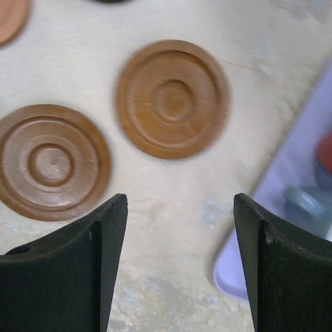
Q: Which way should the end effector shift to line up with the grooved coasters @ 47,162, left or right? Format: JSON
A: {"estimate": "left"}
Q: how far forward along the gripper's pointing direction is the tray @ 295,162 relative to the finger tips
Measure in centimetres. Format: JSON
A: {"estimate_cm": 11.2}
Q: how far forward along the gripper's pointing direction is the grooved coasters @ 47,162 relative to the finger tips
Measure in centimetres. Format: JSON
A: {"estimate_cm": 8.1}
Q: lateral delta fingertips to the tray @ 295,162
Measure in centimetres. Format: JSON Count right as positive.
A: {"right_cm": 12.7}
